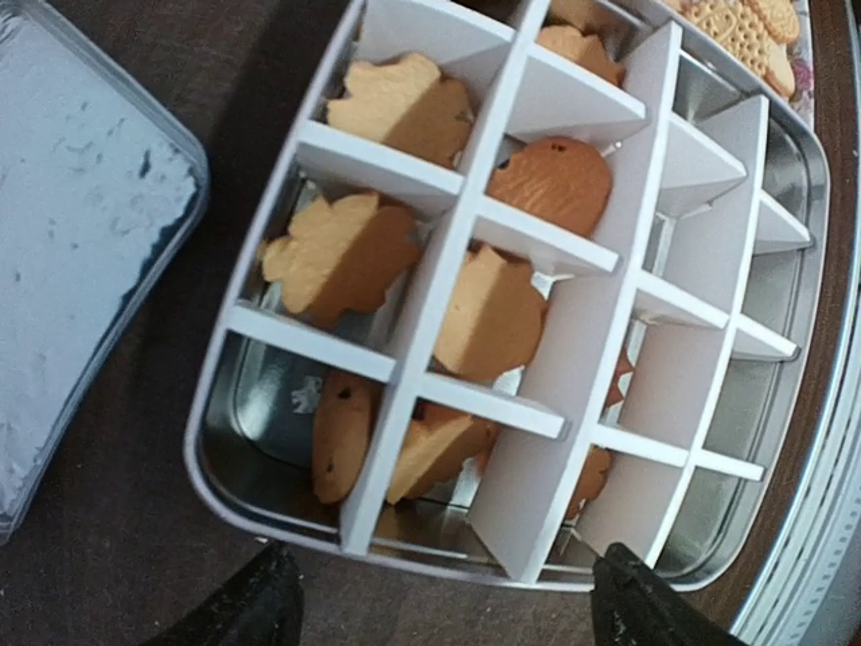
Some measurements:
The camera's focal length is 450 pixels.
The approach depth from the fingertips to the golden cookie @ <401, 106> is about 3.0 inches.
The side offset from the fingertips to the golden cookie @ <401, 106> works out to 0.6 inches to the left.
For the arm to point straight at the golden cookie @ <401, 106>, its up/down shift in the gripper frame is 3.9 inches up.
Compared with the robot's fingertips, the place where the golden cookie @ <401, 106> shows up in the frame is higher.
